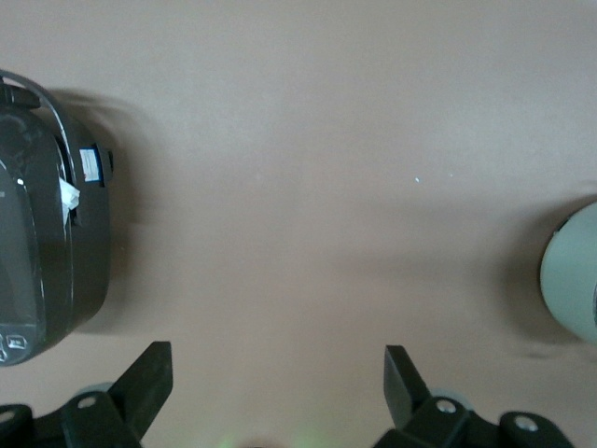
How far forward is the big black cooker near x=47, y=253, measured from the fingertips along where the gripper points?
[A] 285 mm
[B] 729 mm
[C] 456 mm
[D] 178 mm

A

lateral/vertical alignment correction for the big black cooker near x=47, y=253
[A] 308 mm to the right, then 6 mm up
[B] 308 mm to the left, then 6 mm up

B

